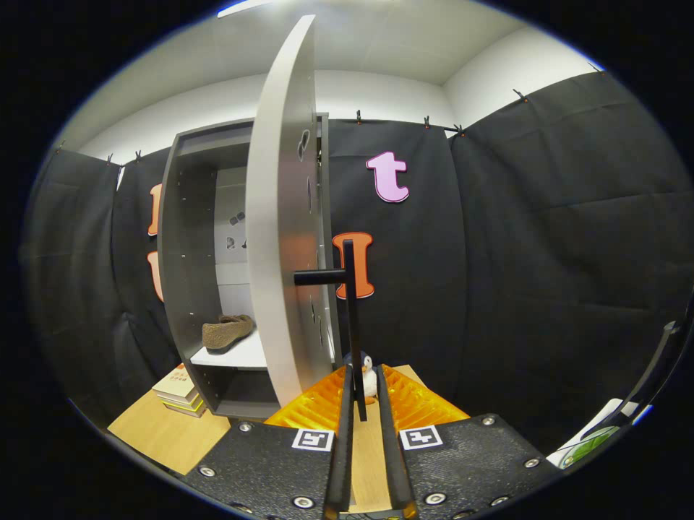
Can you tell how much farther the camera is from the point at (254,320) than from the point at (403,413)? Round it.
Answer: approx. 0.59 m
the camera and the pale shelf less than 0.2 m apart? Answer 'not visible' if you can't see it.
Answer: no
